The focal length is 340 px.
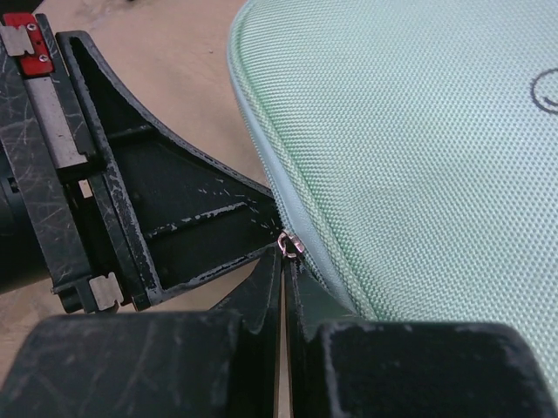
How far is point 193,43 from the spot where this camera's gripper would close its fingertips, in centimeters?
23.0

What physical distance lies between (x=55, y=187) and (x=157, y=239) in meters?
0.04

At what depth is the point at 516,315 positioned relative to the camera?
0.09 meters

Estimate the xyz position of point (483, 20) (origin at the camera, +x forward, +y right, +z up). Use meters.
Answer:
(0.123, 0.072, 0.070)

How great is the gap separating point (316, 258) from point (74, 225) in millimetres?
74

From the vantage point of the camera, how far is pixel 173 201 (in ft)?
0.43

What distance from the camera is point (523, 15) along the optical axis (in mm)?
120

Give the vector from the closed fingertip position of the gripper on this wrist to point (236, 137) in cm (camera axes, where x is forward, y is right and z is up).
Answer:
(9.9, -3.4, 7.4)

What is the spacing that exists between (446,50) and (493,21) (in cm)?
1.9

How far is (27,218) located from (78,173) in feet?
0.06

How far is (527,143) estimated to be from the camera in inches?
4.09

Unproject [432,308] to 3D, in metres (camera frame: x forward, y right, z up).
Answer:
(0.097, 0.042, -0.027)

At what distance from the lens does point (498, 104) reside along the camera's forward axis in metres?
0.11

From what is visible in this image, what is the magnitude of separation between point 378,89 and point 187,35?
23.7cm

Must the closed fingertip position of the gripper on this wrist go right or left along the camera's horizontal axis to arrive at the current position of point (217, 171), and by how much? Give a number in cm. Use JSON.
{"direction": "left", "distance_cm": 2.7}

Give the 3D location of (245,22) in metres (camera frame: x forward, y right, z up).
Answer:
(0.152, -0.018, 0.086)

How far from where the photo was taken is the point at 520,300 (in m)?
0.09

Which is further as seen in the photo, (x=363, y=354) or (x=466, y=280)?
(x=466, y=280)

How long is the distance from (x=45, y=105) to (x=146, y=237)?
51 millimetres

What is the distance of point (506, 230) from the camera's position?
0.10 m

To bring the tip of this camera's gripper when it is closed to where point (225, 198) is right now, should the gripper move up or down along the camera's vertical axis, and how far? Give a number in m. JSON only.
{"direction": "up", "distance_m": 0.025}

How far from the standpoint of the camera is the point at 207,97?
268 mm

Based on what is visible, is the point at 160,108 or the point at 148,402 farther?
the point at 160,108

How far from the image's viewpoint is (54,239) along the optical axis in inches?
3.80

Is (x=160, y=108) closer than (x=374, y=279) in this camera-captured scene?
No

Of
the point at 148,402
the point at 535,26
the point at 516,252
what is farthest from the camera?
the point at 535,26

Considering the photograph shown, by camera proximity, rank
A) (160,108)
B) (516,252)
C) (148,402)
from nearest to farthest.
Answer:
1. (148,402)
2. (516,252)
3. (160,108)
